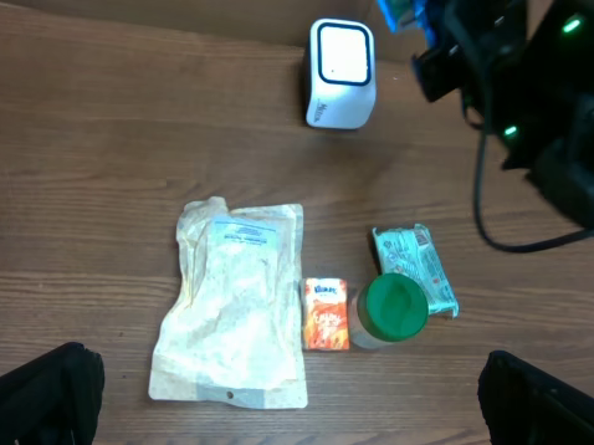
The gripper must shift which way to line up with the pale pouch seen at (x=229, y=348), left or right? Left.
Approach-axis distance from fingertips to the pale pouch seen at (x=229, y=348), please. 23.9 cm.
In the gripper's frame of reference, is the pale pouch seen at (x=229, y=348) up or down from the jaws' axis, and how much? Down 21.8 cm.
